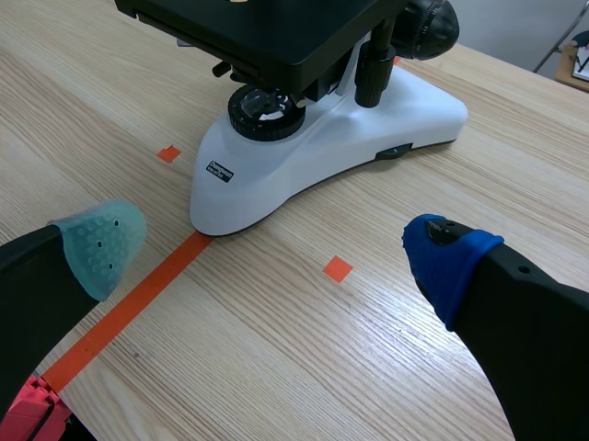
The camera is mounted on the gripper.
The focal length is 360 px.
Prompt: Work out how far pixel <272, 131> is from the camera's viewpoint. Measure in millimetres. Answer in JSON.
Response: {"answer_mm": 289}

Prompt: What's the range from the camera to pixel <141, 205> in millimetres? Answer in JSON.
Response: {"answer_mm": 344}

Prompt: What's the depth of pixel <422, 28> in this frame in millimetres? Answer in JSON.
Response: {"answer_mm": 284}

